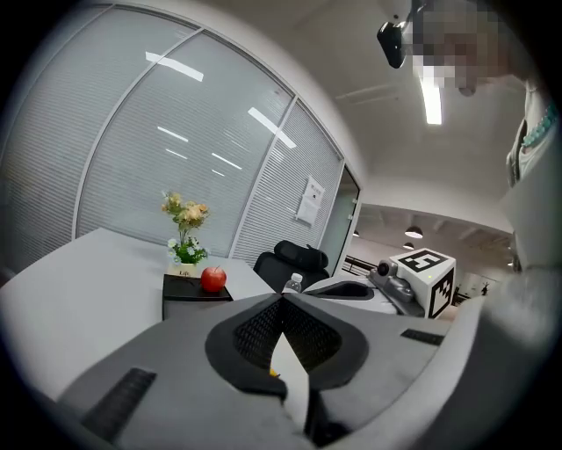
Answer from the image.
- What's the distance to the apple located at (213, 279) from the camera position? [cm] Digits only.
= 35.7
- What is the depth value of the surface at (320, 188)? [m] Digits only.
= 1.522
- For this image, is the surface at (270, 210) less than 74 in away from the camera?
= yes
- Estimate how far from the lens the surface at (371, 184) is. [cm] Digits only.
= 233.6
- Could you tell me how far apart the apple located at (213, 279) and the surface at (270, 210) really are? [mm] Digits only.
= 858
